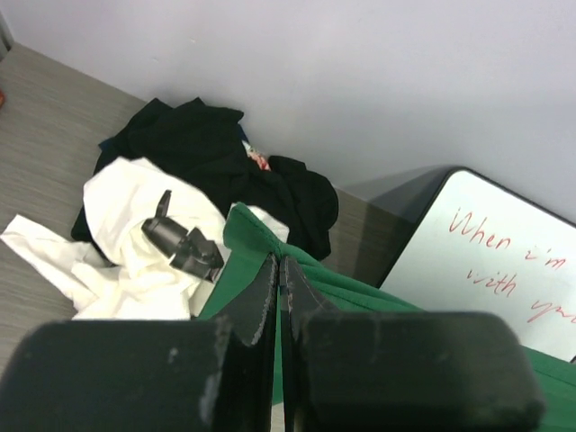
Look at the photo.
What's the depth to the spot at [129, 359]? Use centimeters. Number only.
3.2

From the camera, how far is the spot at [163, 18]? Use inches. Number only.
14.8

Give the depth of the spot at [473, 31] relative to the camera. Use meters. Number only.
0.298

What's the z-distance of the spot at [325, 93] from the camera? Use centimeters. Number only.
41.8

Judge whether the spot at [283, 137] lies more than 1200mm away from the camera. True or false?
false

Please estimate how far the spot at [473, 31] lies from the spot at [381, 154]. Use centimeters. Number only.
21.6

